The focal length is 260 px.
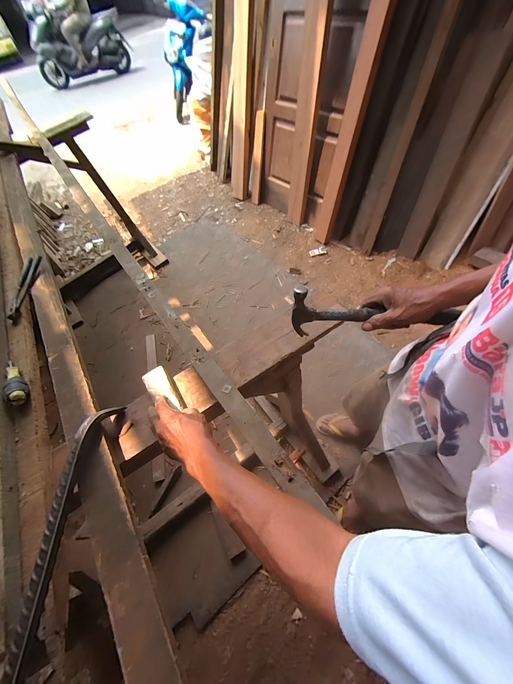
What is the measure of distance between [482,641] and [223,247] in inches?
78.85

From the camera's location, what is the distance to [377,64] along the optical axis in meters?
1.027

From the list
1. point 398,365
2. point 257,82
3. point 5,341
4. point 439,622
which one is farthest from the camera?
point 257,82

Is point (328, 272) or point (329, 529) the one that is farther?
point (328, 272)

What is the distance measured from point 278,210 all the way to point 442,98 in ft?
3.658

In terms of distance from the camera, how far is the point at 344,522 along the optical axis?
959 mm

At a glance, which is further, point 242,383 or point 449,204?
point 449,204

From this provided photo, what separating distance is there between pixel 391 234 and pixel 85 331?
6.658 ft

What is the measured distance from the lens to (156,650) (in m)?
0.330

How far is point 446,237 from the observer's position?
138.4 cm

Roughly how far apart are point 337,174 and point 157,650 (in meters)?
1.822

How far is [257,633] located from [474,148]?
2.048 m

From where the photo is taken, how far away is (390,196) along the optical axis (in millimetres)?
1398

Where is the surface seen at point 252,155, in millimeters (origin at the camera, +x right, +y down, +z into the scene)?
(-31, -1375, 1926)

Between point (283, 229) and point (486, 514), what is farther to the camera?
point (283, 229)

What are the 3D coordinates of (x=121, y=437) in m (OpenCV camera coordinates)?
(-0.266, 0.189, 0.515)

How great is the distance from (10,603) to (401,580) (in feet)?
1.666

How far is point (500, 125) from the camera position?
1055 mm

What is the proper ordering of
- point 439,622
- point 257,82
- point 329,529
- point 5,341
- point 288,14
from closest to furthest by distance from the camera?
point 439,622 → point 329,529 → point 5,341 → point 288,14 → point 257,82

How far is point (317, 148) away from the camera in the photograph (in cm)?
156.9

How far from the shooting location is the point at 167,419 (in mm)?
434

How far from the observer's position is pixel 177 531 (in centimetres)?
103.7

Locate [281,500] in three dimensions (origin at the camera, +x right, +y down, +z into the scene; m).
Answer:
(0.029, 0.179, 0.295)
